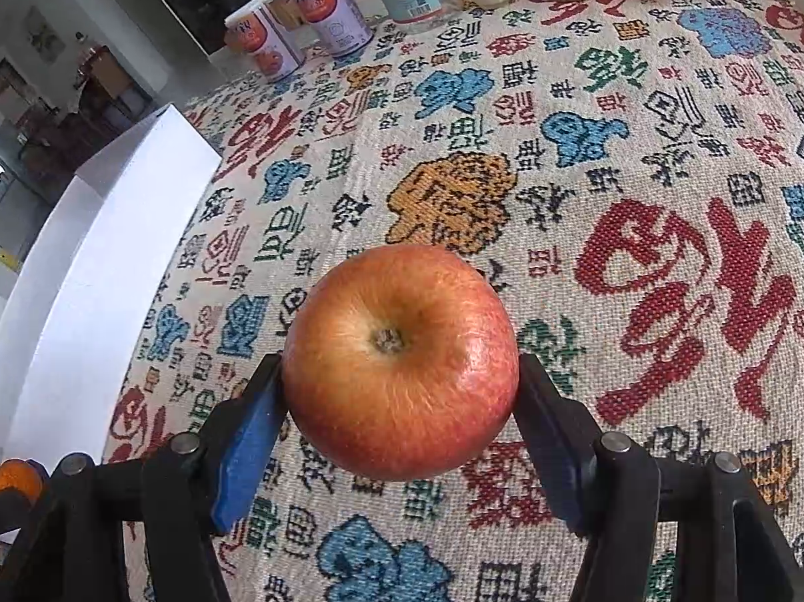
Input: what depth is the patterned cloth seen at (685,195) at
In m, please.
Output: Approximately 0.19 metres.
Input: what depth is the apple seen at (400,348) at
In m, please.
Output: Approximately 0.09 metres.
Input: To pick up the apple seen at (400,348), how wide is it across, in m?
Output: Approximately 0.06 metres.
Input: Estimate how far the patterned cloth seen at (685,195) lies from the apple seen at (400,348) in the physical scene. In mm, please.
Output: Approximately 193 millimetres.
